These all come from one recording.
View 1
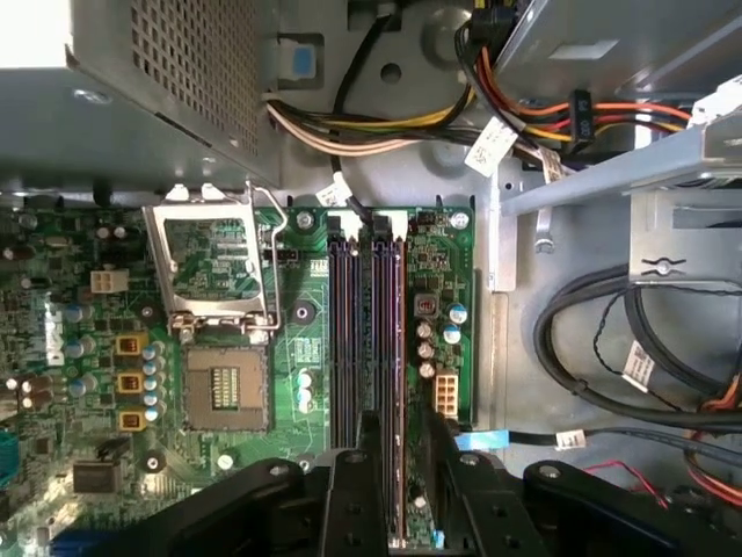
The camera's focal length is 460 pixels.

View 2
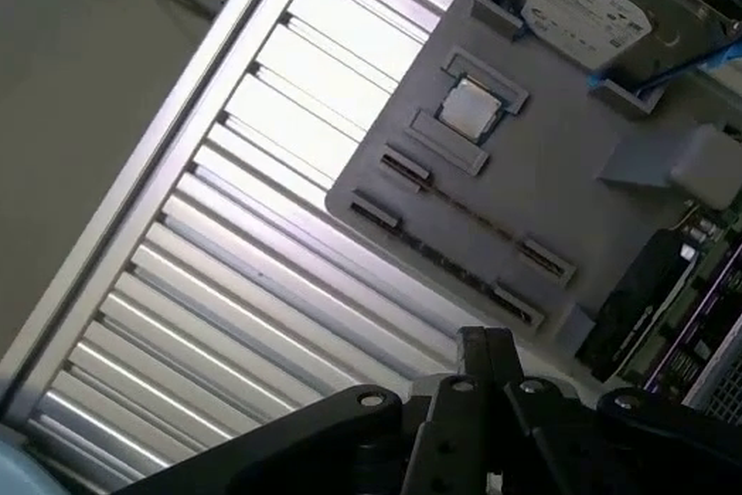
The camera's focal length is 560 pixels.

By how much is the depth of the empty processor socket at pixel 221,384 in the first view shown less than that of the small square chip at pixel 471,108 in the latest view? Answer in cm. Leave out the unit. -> 14.2
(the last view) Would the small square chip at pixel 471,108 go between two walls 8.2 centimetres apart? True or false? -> True
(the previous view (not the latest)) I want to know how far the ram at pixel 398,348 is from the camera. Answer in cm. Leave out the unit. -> 20.7
